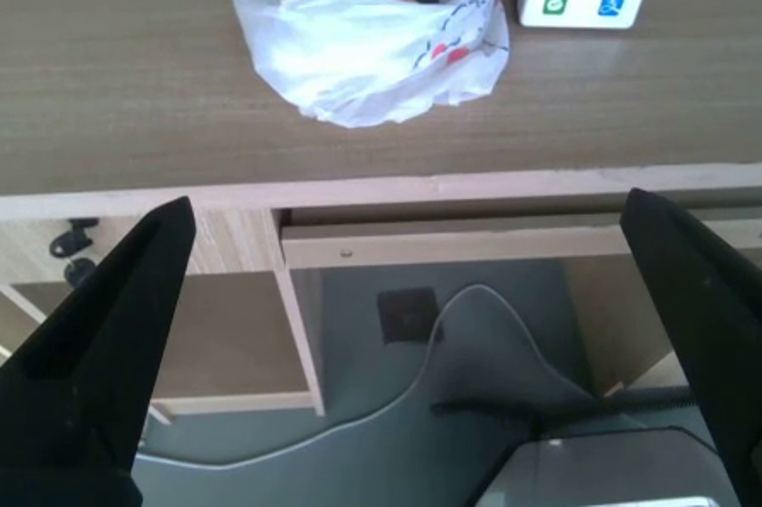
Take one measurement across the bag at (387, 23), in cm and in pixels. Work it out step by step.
Physical size ≈ 19.8 cm
Opposite edges: (240, 23), (506, 23)
Size in pixels = 506 - 240 = 266 px
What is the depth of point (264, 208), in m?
0.437
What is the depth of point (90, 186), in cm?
38.6
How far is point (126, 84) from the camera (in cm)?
44.0
